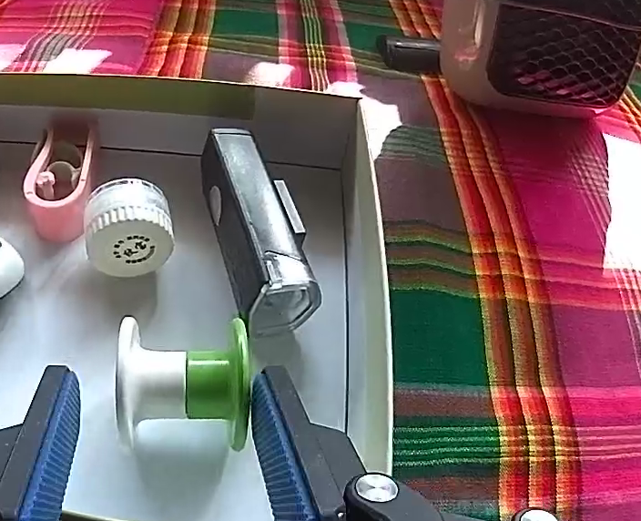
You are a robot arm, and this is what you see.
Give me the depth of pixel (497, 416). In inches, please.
Approx. 6.5 in

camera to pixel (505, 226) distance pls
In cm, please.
Approx. 21.8 cm

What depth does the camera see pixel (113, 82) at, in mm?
Approx. 181 mm

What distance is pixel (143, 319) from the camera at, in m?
Approx. 0.163 m

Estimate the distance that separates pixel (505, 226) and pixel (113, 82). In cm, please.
Approx. 16.0 cm

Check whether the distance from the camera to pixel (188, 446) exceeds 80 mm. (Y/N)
Y

